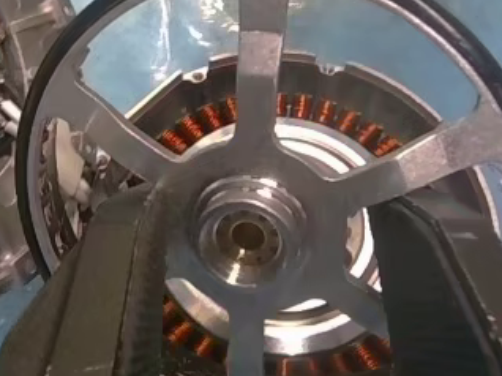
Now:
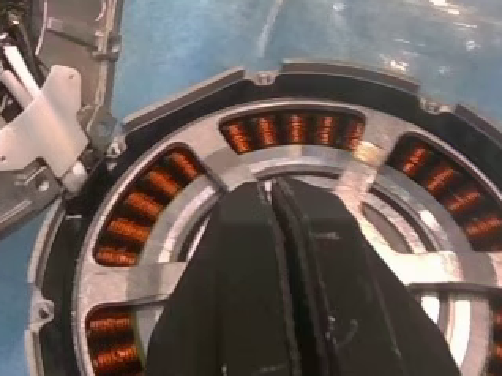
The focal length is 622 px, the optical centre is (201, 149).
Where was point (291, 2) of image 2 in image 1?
[178, 8]
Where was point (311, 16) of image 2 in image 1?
[197, 15]
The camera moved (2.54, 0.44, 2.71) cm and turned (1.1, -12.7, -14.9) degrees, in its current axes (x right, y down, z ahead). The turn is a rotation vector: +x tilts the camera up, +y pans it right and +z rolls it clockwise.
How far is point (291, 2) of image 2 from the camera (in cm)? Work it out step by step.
Same point in image 1: (178, 8)
Lens distortion: small
With the camera's turn undone = (178, 8) rotated by (-1.1, 12.7, 14.9) degrees = (352, 34)
Parallax in x = 352 − 291 = 61 px
Pixels from centre = 352 − 201 = 151 px
Depth = (focal length × move right − pixels from centre × move ahead) ÷ parallax = (622 × 2.54 − 151 × 2.71) ÷ 61 = (1579.88 − 409.21) ÷ 61 = 1170.67 ÷ 61 = 19.2 cm
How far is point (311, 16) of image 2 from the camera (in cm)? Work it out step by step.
Same point in image 1: (197, 15)
Lens distortion: small
With the camera's turn undone = (197, 15) rotated by (-1.1, 12.7, 14.9) degrees = (370, 45)
Parallax in x = 370 − 311 = 59 px
Pixels from centre = 370 − 201 = 169 px
Depth = (focal length × move right − pixels from centre × move ahead) ÷ parallax = (622 × 2.54 − 169 × 2.71) ÷ 59 = (1579.88 − 457.99) ÷ 59 = 1121.89 ÷ 59 = 19.0 cm
